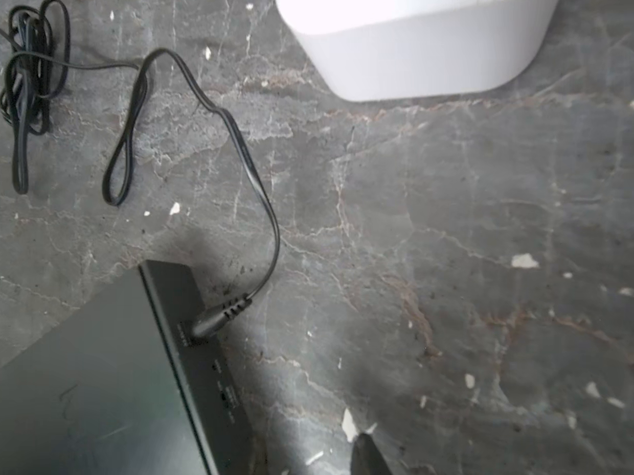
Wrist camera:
If you trim the photo inward from its right edge, which gets cut off first, the switch or the thin power lead?

the thin power lead

If some code reports x(the switch) < x(the thin power lead) for this photo, which way across the image, left or right, does its x-axis run?

right

Rejecting the object shown lower in the frame, which of the switch or the thin power lead would be chosen?

the thin power lead

If a waterline drawn on the image rose steadily from its bottom edge, which of the thin power lead or the switch would it reach first?

the switch

